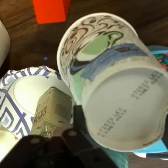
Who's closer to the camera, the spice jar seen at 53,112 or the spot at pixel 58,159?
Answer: The spot at pixel 58,159, it seems.
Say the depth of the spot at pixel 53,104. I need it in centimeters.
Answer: About 34.3 cm from the camera.
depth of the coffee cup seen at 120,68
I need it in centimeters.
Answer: The coffee cup seen at 120,68 sits about 14.3 cm away.
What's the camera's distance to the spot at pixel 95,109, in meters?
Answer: Looks like 0.152 m.
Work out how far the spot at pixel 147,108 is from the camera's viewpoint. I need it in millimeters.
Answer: About 155 mm.
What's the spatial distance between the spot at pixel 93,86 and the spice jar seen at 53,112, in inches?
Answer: 7.7 in
